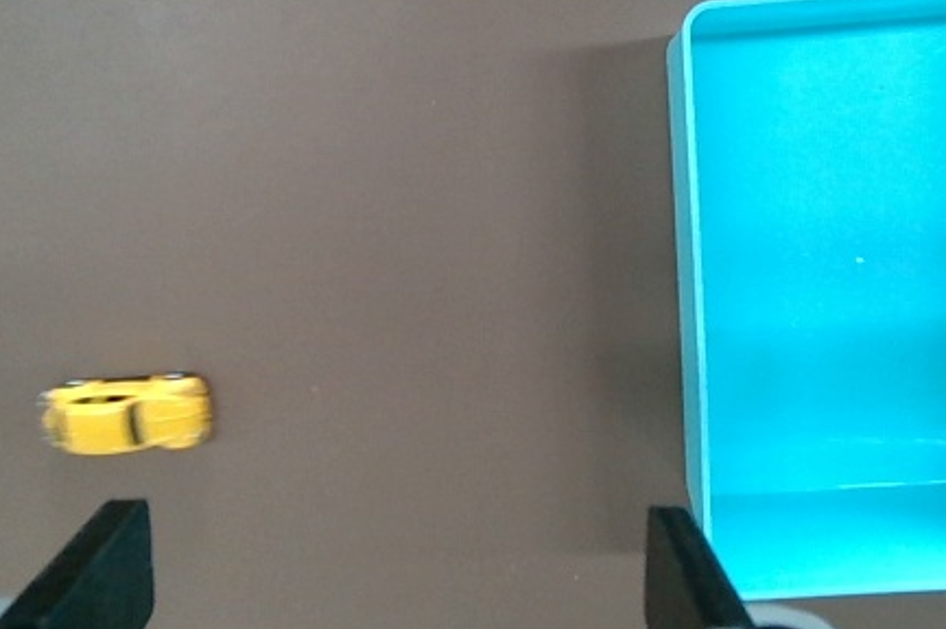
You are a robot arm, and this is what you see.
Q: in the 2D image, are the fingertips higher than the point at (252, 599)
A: Yep.
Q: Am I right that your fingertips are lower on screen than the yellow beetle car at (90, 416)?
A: Yep.
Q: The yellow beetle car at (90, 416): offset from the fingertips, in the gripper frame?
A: Left: 0.223 meters / down: 0.110 meters / forward: 0.366 meters.
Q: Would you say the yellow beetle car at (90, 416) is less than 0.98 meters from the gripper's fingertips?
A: Yep.
